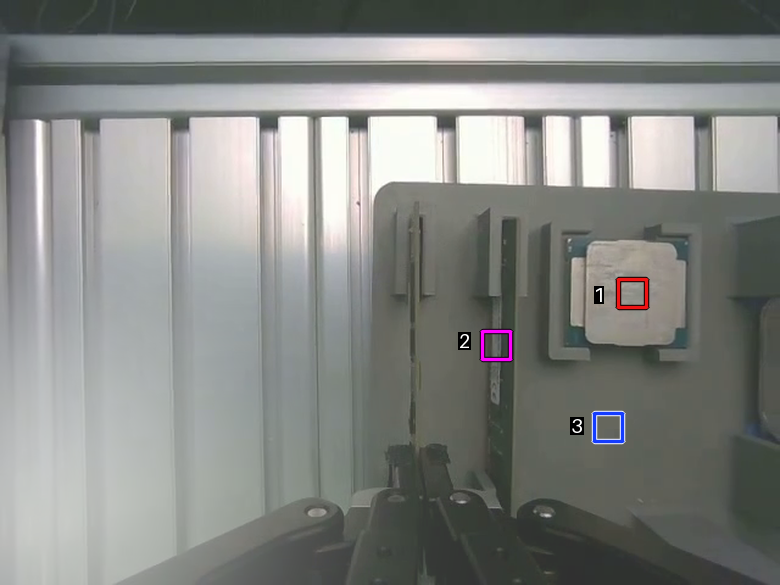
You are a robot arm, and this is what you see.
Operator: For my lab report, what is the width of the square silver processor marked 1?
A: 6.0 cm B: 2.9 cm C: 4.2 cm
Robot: C
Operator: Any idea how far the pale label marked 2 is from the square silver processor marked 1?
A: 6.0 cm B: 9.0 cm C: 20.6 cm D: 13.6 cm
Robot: A
